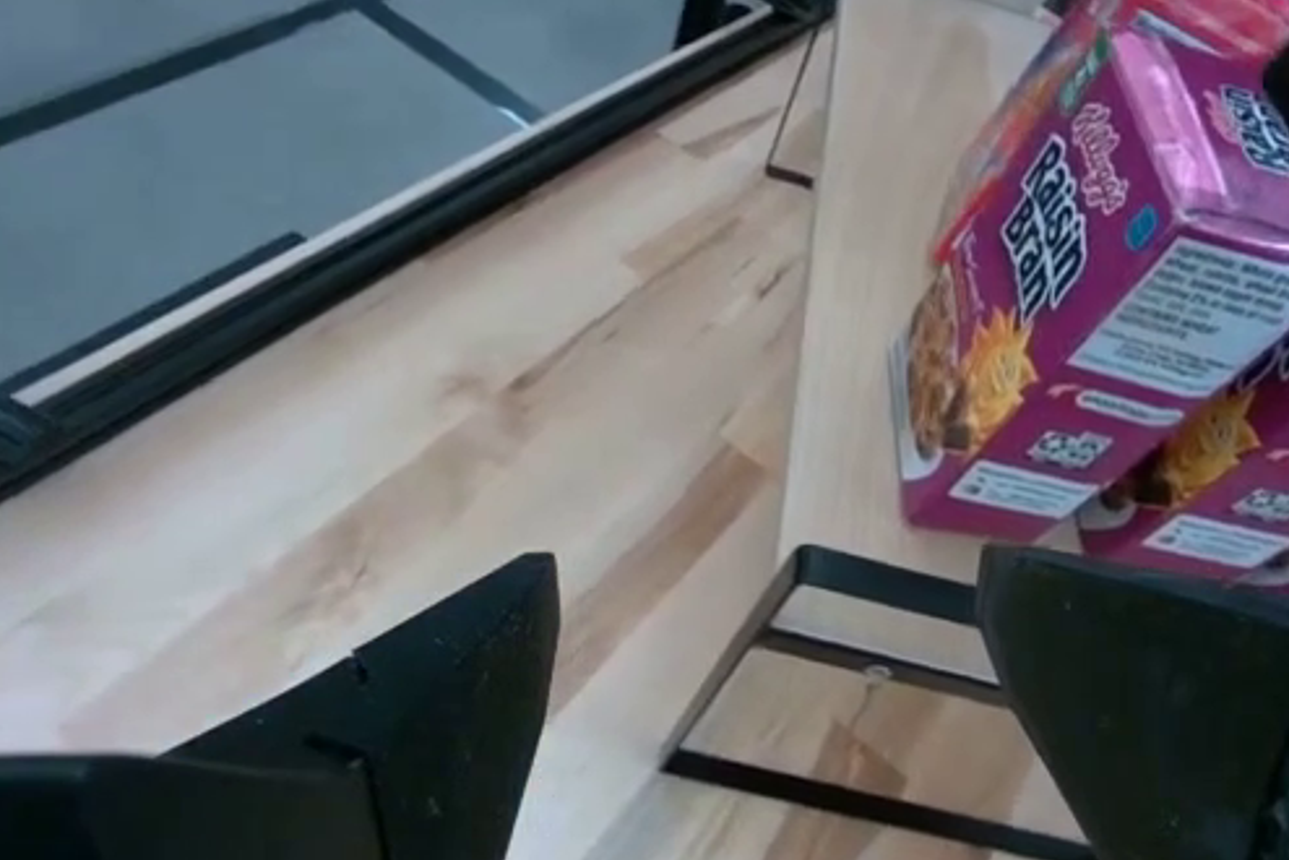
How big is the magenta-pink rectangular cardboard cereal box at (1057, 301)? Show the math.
Real span ≈ 12.5 cm
Opposite edges: (898, 438), (1274, 116)
Span in the image = √((1274 − 898)² + (438 − 116)²) = 495 px
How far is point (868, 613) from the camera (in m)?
0.232
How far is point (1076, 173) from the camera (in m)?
0.195
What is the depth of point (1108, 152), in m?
0.184
